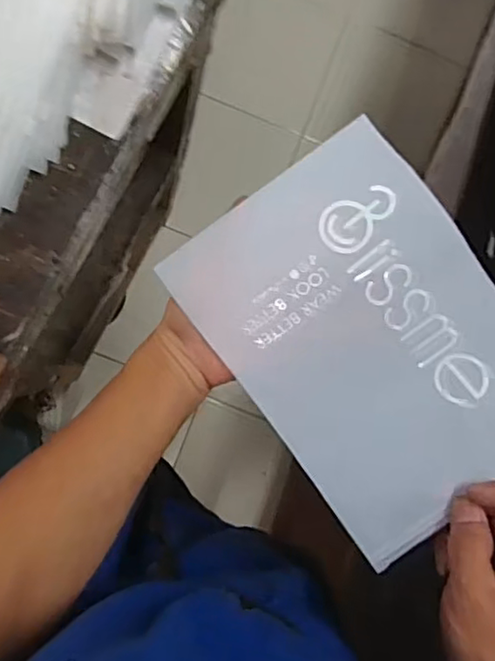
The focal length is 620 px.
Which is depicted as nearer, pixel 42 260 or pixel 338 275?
pixel 338 275

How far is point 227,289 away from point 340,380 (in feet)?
0.320

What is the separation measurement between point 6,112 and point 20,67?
0.110ft

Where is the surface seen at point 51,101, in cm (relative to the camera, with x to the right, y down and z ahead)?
(-14.8, -17.2, 45.0)

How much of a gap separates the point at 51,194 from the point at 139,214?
35.7 cm

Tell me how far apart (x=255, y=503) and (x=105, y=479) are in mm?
963

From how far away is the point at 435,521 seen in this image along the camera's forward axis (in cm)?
41.1

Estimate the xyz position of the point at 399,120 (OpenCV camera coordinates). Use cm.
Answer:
(34.2, -48.4, 144.0)

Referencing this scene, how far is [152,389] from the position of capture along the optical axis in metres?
0.403

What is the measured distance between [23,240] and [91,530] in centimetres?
23.4

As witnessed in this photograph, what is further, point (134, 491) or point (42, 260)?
point (42, 260)

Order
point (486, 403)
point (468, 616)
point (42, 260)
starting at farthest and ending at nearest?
point (42, 260) → point (486, 403) → point (468, 616)

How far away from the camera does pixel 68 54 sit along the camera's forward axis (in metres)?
0.446

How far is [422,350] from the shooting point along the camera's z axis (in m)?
0.418

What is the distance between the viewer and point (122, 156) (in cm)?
50.0

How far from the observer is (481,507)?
0.401 metres

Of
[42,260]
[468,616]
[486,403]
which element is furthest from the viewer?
[42,260]

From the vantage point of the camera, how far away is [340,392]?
0.424 m

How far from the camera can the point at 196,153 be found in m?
1.270

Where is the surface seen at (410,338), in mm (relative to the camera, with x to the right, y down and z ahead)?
(104, 4, 416)

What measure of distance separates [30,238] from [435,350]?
313mm

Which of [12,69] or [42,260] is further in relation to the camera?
[42,260]

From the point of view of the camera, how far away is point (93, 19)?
17.15 inches
